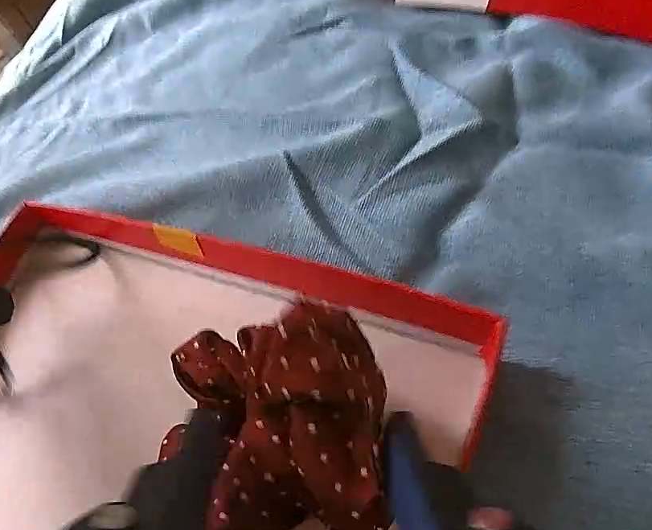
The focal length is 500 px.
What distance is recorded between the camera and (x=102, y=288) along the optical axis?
0.22 meters

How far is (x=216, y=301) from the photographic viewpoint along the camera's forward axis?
200 millimetres

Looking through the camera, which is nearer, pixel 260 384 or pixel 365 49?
pixel 260 384

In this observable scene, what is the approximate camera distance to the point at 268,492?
0.12 metres

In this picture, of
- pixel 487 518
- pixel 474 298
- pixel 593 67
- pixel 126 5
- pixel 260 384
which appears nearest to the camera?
pixel 487 518

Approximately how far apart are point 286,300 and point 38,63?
45.4 cm

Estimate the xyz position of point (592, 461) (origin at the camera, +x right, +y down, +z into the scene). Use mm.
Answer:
(85, 60, 130)

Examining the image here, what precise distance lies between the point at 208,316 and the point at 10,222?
0.481ft

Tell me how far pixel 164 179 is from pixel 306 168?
0.08m

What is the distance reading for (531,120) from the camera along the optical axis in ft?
0.73

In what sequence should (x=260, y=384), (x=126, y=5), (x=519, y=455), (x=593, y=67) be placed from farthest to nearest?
(x=126, y=5) → (x=593, y=67) → (x=519, y=455) → (x=260, y=384)

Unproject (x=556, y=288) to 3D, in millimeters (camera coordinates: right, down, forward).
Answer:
(85, 8, 168)

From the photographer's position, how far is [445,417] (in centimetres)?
15.2

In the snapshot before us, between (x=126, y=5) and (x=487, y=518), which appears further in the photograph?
(x=126, y=5)

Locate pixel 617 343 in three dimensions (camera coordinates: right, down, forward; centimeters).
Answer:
(10.0, 2.5, 14.7)

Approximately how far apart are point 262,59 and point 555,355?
0.26 metres

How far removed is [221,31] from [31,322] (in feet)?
0.83

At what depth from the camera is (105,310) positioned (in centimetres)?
21.5

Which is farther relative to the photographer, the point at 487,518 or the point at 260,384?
the point at 260,384

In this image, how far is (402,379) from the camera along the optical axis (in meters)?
0.16

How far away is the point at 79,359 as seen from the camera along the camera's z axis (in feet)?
0.66

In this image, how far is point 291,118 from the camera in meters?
0.26

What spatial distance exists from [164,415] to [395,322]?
0.09 metres
